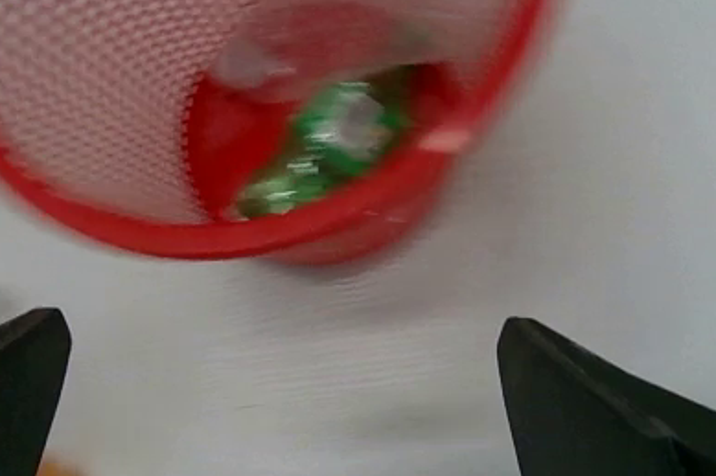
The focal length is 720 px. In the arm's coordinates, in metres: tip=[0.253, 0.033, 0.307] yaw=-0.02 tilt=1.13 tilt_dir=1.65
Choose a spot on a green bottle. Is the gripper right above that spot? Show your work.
Green bottle: pixel (354, 122)
Where the gripper would land: (398, 395)
Offset right in the image ≈ -0.019 m
Offset up in the image ≈ 0.158 m
Image right, in the arm's axes = (cos(yaw), sin(yaw)) = (cos(-0.02), sin(-0.02)) = (1.000, -0.020)
Image up, in the arm's axes = (-sin(yaw), cos(yaw)) = (0.020, 1.000)
Move = offset right × image right + offset up × image up = -0.019 × (1.000, -0.020) + 0.158 × (0.020, 1.000) = (-0.016, 0.158) m
New position = tip + move = (0.253, 0.033) + (-0.016, 0.158) = (0.237, 0.191) m
Length of the move = √((-0.016)² + 0.158²) = 0.159 m
Lined up (within 0.02 m)? 0.159 ≥ 0.02, so no
